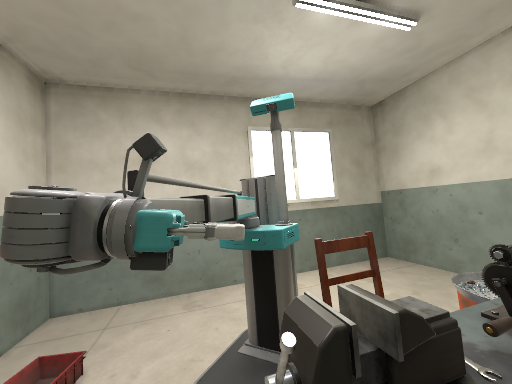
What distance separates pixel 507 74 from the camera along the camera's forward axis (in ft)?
7.55

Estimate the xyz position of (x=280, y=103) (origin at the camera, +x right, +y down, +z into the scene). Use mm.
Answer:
(119, -430, 1069)

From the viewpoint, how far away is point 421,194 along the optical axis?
10.558 feet

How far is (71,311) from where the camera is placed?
97.93 inches

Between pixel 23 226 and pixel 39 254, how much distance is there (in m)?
0.03

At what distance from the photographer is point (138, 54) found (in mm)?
2249

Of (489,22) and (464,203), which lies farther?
(464,203)

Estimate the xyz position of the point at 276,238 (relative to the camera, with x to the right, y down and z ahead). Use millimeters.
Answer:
(90, 204, 963)

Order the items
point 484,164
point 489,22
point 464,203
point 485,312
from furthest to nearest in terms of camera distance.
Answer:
point 464,203 > point 484,164 > point 489,22 > point 485,312

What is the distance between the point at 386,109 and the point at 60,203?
14.589ft

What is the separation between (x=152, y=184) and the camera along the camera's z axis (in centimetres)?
283.6

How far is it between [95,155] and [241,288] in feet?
8.09

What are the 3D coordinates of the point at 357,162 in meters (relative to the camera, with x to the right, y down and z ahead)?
(1.756, -0.510, 3.803)

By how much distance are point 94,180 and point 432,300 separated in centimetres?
392.3

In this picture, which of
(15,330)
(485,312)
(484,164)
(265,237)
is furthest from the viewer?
(484,164)

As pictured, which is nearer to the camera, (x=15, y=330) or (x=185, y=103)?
(x=15, y=330)

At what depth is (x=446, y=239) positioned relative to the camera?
2.94 m

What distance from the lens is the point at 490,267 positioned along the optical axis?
50.9 cm

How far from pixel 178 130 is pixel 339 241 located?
2554 millimetres

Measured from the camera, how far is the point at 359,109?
3907 mm

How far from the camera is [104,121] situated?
8.969ft

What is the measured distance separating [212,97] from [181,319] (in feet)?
9.18

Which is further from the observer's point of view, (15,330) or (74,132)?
(74,132)
